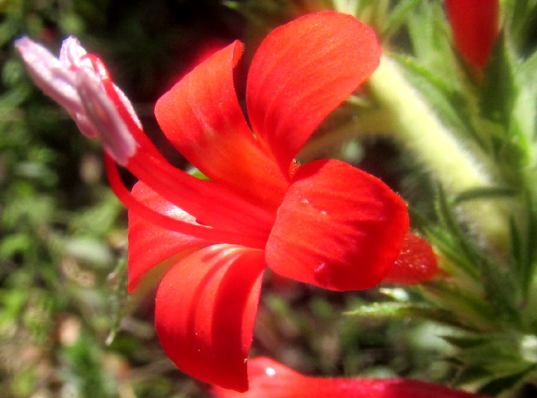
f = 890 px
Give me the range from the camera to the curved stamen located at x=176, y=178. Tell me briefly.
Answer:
That's 4.7 centimeters.
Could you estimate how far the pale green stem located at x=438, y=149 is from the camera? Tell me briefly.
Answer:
Around 6.6 centimeters.
